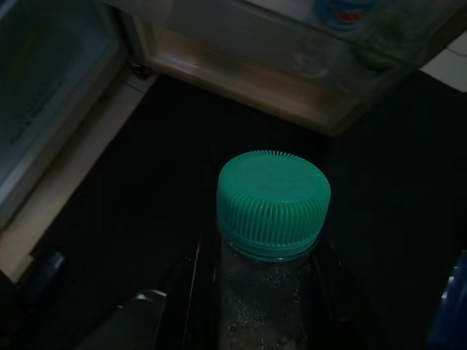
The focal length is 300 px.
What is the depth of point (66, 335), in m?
0.598
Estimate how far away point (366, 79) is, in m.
0.385
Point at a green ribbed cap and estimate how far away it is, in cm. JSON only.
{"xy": [274, 195], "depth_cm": 6.8}
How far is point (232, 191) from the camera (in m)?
0.070
